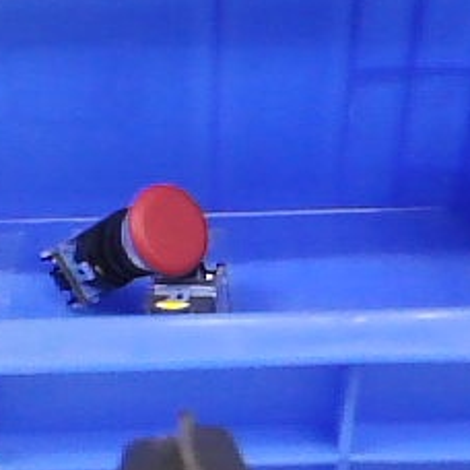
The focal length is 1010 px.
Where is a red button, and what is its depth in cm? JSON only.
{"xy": [163, 219], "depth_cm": 40.6}
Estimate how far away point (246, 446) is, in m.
0.191
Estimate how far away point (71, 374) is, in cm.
18.2
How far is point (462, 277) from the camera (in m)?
0.471
